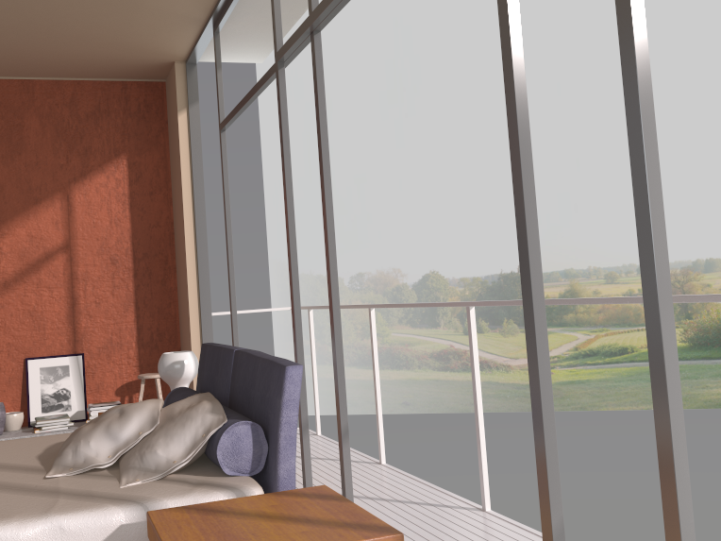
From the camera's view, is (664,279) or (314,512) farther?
(314,512)

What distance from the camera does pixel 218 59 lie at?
19.3 feet

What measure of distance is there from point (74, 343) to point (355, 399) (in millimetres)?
17677

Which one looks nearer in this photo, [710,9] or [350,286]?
[710,9]

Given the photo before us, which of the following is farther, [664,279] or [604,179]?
[604,179]

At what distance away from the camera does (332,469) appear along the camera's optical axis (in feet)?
17.3

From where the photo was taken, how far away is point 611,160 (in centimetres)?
2191

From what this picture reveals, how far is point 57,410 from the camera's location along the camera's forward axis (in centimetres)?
679

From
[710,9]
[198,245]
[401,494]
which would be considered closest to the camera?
[401,494]

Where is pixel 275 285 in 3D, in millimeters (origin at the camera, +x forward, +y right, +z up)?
(25021, -2560, -449)

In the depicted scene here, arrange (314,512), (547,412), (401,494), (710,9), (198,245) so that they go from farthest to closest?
(710,9)
(198,245)
(401,494)
(314,512)
(547,412)

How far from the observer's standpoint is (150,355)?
282 inches

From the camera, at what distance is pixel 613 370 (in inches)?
862

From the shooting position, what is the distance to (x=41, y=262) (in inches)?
271

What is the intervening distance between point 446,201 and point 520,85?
21.3m

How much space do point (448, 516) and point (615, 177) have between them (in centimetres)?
1923

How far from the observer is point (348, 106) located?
79.6 ft

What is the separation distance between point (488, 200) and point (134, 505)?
20950 mm

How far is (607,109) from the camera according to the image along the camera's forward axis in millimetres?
21938

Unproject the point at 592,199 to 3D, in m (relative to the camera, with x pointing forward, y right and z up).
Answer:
(22.07, 6.07, 1.86)

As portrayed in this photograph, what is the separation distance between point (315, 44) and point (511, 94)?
5.97 ft

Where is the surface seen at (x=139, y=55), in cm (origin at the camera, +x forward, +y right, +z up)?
(653, -175, 170)

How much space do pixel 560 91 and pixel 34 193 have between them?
58.7 feet
